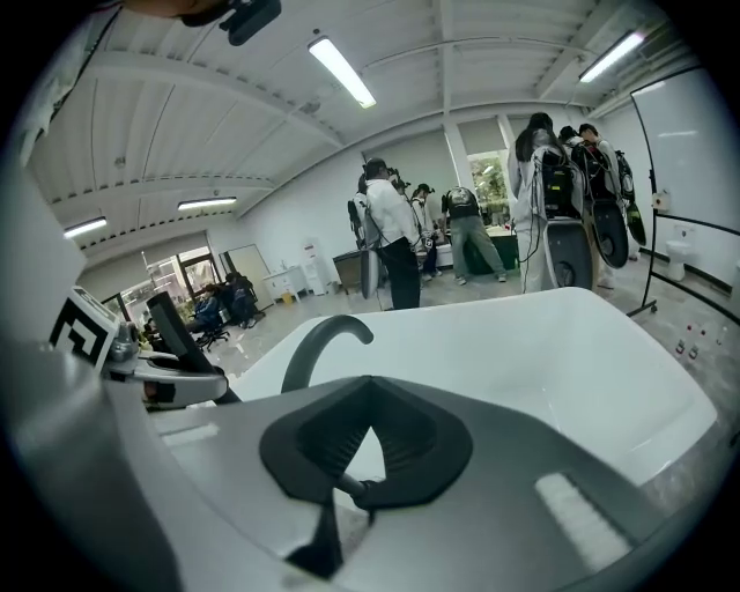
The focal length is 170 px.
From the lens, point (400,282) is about 1.4 m away.
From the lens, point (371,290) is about 1.4 m away.
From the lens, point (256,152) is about 2.0 m away.
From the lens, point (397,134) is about 2.4 m away.
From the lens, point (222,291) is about 2.9 m away.
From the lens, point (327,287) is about 3.6 m away.
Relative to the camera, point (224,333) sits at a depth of 2.8 m.
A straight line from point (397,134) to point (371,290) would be 2.9 m long.
